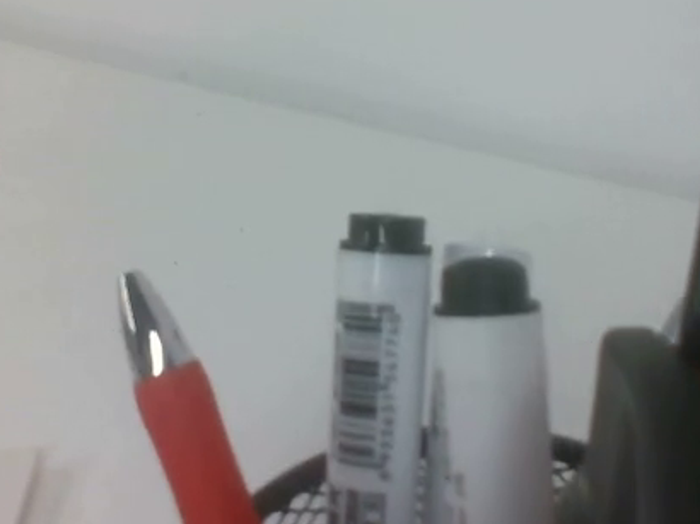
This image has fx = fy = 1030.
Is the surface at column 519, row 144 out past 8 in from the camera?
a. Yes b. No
a. Yes
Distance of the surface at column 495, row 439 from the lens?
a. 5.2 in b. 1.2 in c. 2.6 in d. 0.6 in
a. 5.2 in
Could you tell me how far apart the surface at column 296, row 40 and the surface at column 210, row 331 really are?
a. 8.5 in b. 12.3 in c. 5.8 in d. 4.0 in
a. 8.5 in
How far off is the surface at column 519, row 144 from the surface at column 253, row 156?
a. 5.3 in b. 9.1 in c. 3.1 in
a. 5.3 in
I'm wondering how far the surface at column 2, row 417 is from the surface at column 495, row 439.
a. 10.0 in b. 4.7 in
a. 10.0 in
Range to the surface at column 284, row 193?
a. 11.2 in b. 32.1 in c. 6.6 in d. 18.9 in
d. 18.9 in
